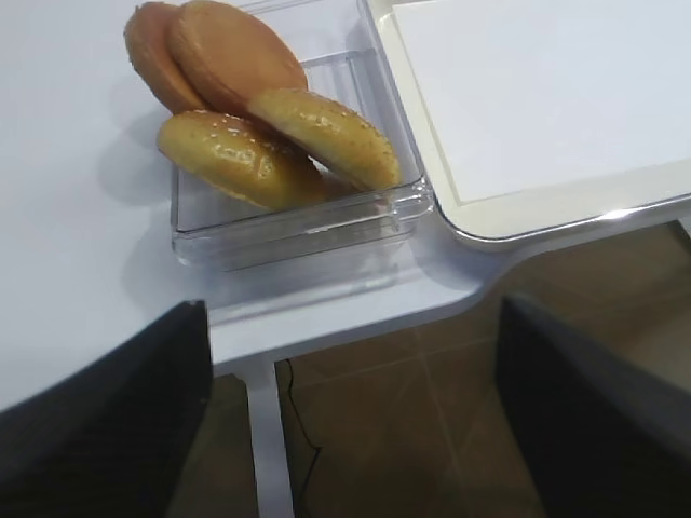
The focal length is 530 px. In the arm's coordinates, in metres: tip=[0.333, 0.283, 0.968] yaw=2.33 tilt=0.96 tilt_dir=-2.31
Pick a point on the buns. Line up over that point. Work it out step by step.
Buns: at (314, 134)
Where the gripper would land: (384, 473)
Gap right in the image ≈ -0.022 m
Gap up in the image ≈ 0.135 m
Image right, in the arm's axes = (cos(yaw), sin(yaw)) = (cos(2.33), sin(2.33)) = (-0.688, 0.725)
Image up, in the arm's axes = (-sin(yaw), cos(yaw)) = (-0.725, -0.688)
Move = gap right · image right + gap up · image up = -0.022 · (-0.688, 0.725) + 0.135 · (-0.725, -0.688) = (-0.083, -0.109) m
Goal = tip + move = (0.333, 0.283) + (-0.083, -0.109) = (0.250, 0.174) m
Length of the move = √((-0.083)² + (-0.109)²) = 0.137 m
Lined up already (within 0.02 m)? 0.137 ≥ 0.02, so no
